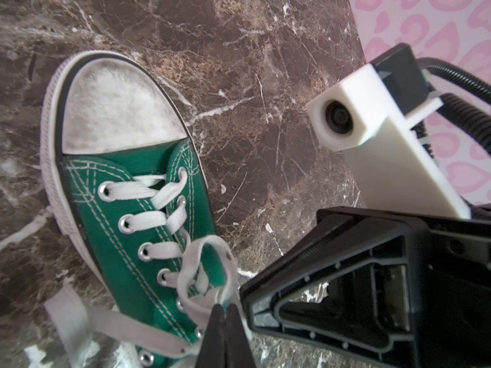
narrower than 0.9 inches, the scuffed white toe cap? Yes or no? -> No
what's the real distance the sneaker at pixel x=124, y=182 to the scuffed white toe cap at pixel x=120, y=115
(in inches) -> I'd say 1.3 inches.
